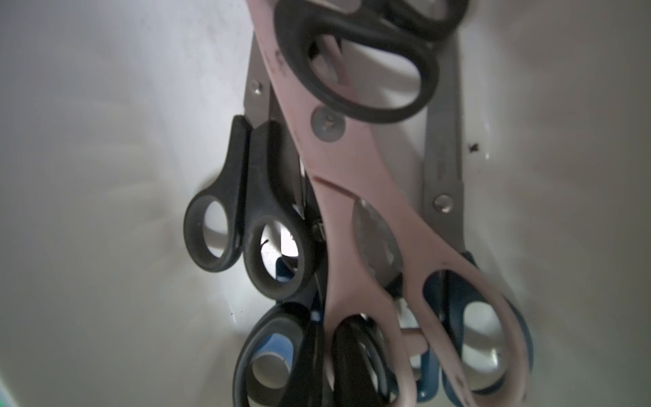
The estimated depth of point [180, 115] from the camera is 9.5 cm.
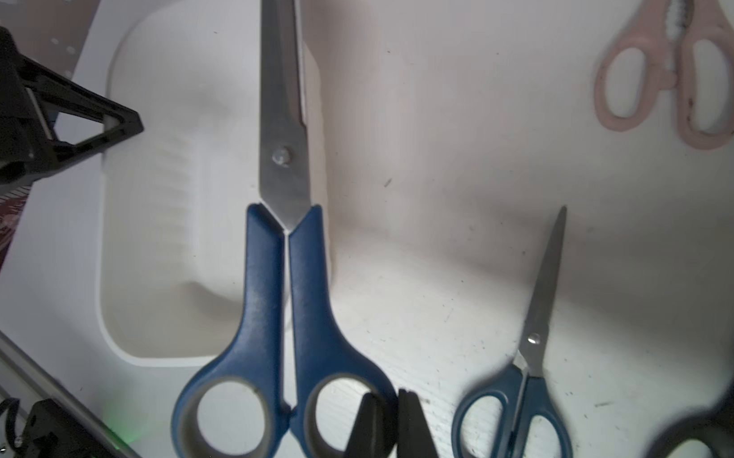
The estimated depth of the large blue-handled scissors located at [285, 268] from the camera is 9.4 cm.
